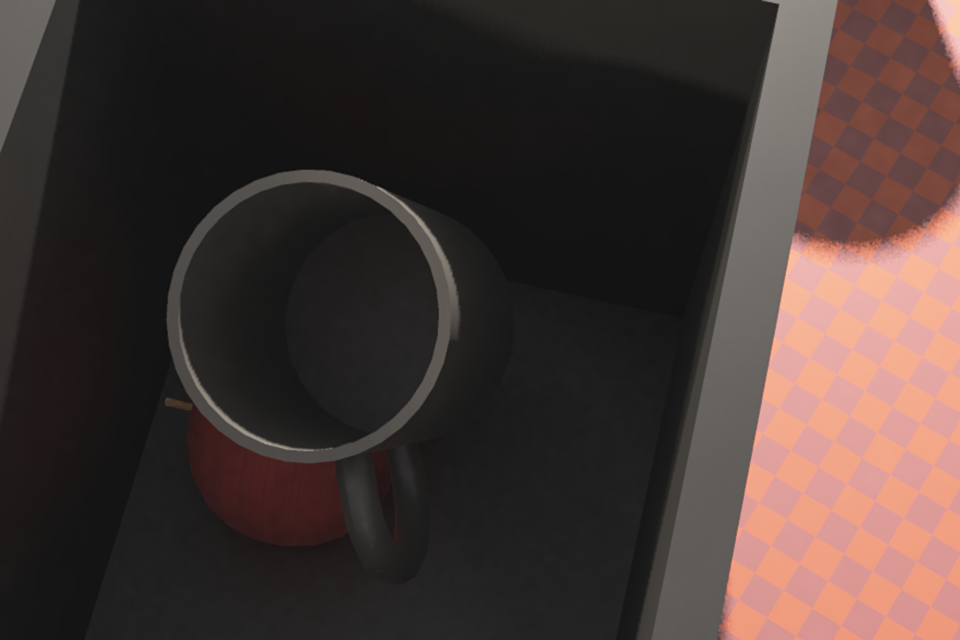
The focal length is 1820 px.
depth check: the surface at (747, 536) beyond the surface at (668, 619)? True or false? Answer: True.
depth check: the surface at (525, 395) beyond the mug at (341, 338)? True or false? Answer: True.
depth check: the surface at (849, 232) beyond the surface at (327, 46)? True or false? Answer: True.
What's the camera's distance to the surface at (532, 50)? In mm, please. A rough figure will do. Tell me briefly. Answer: 495 millimeters.
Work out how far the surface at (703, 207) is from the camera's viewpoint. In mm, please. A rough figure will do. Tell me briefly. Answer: Maybe 561 millimeters.
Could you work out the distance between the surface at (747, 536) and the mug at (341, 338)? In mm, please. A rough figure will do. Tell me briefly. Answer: 166 millimeters or so.
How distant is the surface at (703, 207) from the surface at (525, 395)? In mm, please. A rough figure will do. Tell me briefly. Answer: About 112 millimeters, straight-line.
